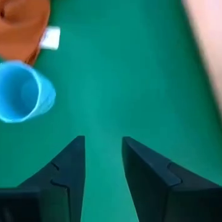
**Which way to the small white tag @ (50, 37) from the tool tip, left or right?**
Left, judging by the image.

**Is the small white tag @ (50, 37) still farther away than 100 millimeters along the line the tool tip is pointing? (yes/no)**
Yes

